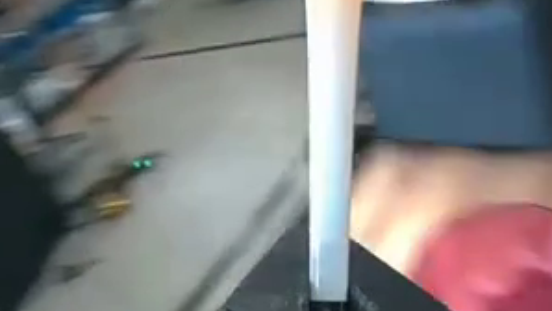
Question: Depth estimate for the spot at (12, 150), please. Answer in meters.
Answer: That's 2.53 metres.

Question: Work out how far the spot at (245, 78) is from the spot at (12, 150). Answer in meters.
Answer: Estimated: 1.51 metres.

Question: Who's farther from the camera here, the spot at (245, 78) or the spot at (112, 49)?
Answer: The spot at (112, 49) is further.

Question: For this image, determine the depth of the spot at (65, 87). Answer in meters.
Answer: The camera is 3.92 metres from the spot at (65, 87).

